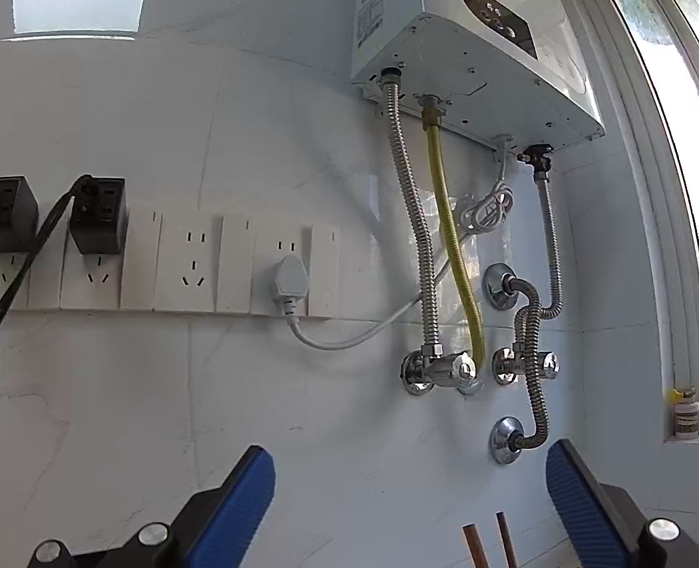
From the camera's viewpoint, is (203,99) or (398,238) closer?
(203,99)

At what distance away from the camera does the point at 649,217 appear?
550mm

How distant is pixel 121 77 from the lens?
335mm

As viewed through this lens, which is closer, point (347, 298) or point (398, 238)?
point (347, 298)

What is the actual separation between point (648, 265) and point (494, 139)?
31.4 cm

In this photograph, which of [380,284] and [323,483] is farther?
[380,284]

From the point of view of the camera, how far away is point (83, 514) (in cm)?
25.0

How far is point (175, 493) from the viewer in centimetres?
29.4

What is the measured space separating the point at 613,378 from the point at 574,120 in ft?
1.35

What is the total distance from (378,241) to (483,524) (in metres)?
0.38

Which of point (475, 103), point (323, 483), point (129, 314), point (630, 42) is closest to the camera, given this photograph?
point (129, 314)

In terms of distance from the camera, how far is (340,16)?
489 millimetres

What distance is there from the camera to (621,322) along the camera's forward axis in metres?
0.56

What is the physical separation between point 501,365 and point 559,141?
34.0cm

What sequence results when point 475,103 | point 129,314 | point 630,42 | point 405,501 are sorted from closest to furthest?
1. point 129,314
2. point 405,501
3. point 475,103
4. point 630,42

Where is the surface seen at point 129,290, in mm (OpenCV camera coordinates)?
(-184, -1, 306)

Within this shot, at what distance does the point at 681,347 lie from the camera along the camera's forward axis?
1.641ft

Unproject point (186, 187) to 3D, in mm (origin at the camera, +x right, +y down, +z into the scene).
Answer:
(-152, -92, 353)

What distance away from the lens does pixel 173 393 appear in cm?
31.5

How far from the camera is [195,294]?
1.096 ft

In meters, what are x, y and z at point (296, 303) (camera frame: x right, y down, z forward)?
(-0.048, 0.017, 0.373)

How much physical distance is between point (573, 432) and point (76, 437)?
678mm

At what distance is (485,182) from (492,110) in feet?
0.38
